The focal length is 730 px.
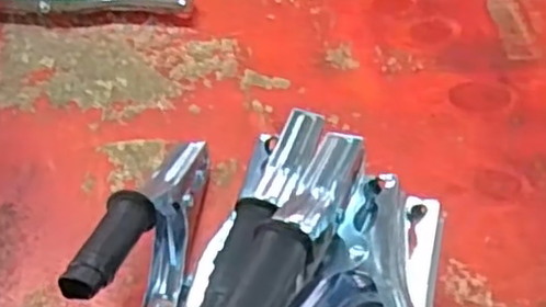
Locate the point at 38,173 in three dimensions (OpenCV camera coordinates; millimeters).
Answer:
(-134, 12, 406)

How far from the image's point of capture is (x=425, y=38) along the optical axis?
51.3cm

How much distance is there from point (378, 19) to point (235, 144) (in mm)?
150

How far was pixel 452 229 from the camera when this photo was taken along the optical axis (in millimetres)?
415

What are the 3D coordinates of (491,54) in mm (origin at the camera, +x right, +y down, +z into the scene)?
(143, -66, 512)

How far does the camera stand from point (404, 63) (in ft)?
1.626

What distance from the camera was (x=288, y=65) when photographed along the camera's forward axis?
1.579ft

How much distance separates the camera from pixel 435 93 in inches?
19.13

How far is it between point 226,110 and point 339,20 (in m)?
0.114

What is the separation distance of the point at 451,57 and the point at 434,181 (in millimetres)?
109

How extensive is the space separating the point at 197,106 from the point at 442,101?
0.509 ft

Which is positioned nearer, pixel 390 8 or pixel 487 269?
pixel 487 269

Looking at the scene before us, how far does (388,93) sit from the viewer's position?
0.479m

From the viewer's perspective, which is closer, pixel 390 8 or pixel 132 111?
pixel 132 111

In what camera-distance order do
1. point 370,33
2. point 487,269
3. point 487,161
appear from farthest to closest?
1. point 370,33
2. point 487,161
3. point 487,269

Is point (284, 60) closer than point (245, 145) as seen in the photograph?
No

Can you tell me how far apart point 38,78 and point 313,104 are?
174 mm

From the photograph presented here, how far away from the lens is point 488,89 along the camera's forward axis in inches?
19.39

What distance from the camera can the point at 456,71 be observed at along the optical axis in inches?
19.65

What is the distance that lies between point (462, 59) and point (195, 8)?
0.180 meters

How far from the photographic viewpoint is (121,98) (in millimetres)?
449

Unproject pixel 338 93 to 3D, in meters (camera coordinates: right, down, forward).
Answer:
(0.040, -0.038, 0.472)

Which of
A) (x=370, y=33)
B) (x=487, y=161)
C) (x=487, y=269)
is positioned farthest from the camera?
(x=370, y=33)
